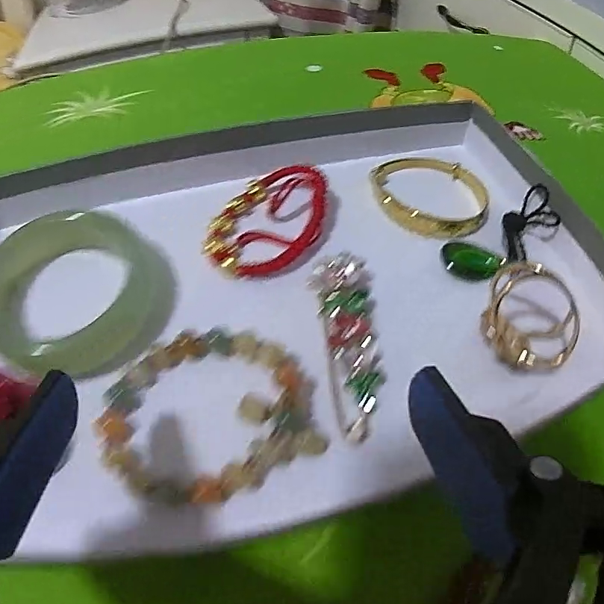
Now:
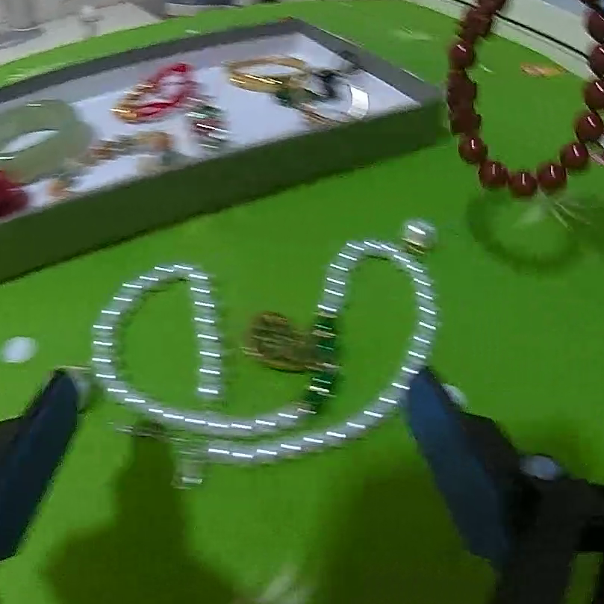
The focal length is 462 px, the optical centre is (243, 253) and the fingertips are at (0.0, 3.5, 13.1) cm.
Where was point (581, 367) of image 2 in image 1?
out of view
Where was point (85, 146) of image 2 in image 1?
[159, 333]
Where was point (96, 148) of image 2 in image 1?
[177, 344]
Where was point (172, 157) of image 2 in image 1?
[299, 423]
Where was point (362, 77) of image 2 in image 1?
[564, 241]
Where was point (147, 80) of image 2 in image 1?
[258, 184]
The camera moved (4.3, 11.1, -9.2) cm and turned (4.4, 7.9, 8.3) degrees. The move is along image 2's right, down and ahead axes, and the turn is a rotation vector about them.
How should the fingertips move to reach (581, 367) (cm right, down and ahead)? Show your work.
Match in image 1: out of view, so can't triangulate
Estimated depth ~ 14.5 cm
Right of the camera ~ 13.7 cm
Down from the camera ~ 4.6 cm
Offset = (right, down, depth) - fingertips = (13.7, 4.6, 14.5) - (0.0, 3.5, 13.1) = (13.7, 1.1, 1.4) cm
Would the fingertips close on that exact spot? no
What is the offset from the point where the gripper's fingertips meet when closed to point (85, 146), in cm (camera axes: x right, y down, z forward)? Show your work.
Match in image 1: (159, 333)
Lens distortion: small
With the camera's turn undone = (159, 333) rotated by (-4.4, -7.9, -8.3) degrees = (105, 390)
Disparity in y = 390 - 146 = 244 px
Pixels from centre = 390 - 253 = 137 px
Depth = (focal length * move down - pixels from centre * move ahead) / disparity = (462 * 11.1 - 137 * (-9.2)) / 244 = (5128.2 - (-1260.4)) / 244 = 6388.6 / 244 = 26.2 cm
Right of the camera ~ -9.5 cm
Down from the camera ~ -6.4 cm
Offset = (right, down, depth) - fingertips = (-9.5, -6.4, 26.2) - (0.0, 3.5, 13.1) = (-9.5, -9.9, 13.1) cm
Would the fingertips close on that exact spot? no
